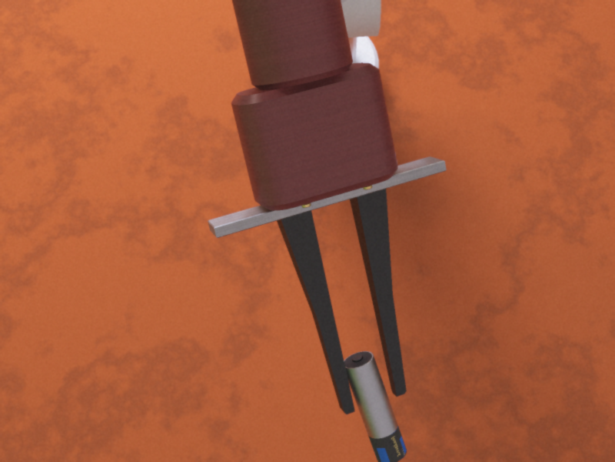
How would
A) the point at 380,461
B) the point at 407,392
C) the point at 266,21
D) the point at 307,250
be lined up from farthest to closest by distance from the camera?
1. the point at 407,392
2. the point at 380,461
3. the point at 307,250
4. the point at 266,21

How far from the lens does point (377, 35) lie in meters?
0.749

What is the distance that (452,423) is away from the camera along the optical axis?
0.736 metres

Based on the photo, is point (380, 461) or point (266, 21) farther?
point (380, 461)

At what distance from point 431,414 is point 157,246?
298mm

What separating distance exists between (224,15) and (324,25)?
538 millimetres

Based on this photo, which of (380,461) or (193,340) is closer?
(380,461)

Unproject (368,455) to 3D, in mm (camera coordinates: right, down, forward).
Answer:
(52, 192, 726)

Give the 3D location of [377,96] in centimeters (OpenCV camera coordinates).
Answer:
(3.5, -6.7, 42.6)

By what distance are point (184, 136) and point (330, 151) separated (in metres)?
0.457

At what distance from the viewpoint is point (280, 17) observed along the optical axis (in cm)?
39.8

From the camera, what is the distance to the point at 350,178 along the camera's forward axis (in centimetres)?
42.8

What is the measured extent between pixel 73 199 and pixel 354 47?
0.310 meters

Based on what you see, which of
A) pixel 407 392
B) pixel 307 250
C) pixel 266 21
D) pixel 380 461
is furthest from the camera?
pixel 407 392

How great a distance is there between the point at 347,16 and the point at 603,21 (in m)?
0.339

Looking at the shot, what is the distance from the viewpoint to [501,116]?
85.9cm

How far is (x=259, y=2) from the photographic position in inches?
15.69

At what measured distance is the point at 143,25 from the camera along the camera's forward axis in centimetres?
91.1

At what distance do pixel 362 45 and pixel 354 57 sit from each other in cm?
3.3

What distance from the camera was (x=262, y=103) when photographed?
40.8 cm

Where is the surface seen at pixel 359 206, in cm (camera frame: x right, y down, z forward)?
(2.7, -1.3, 44.8)

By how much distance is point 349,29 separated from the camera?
28.91 inches
